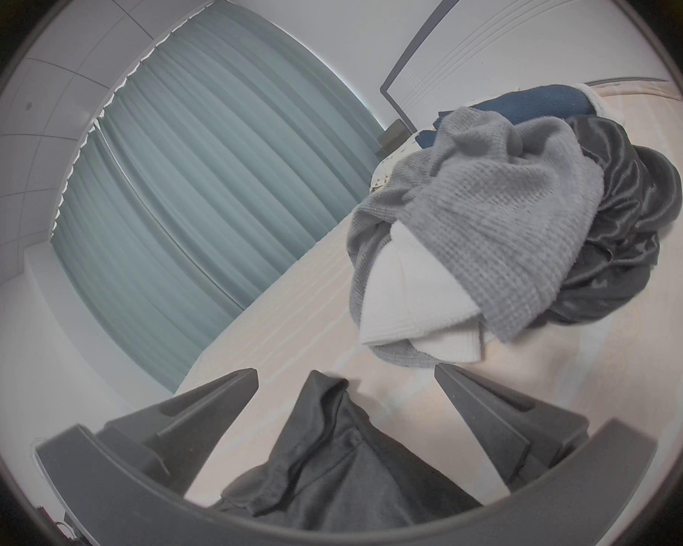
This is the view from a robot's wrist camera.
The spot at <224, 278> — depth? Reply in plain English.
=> 1312 millimetres, roughly.
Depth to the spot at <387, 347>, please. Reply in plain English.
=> About 138 millimetres from the camera.
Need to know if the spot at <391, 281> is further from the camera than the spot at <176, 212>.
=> no
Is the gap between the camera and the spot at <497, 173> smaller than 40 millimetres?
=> no
